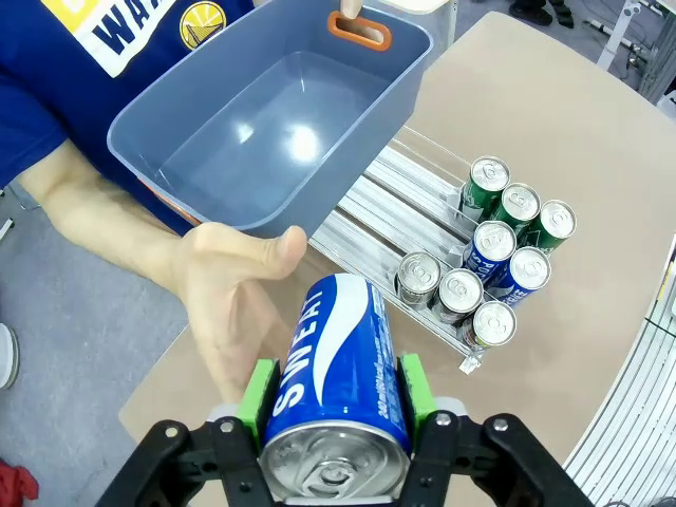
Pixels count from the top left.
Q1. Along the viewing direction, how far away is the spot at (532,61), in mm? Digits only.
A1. 675

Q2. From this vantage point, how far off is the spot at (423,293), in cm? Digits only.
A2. 43.3

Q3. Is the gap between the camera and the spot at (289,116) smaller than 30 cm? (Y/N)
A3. N.

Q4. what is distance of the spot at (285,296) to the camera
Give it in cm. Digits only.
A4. 57.8

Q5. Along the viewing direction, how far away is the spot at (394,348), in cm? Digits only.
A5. 53.5

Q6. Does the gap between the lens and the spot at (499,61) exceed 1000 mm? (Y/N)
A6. N.

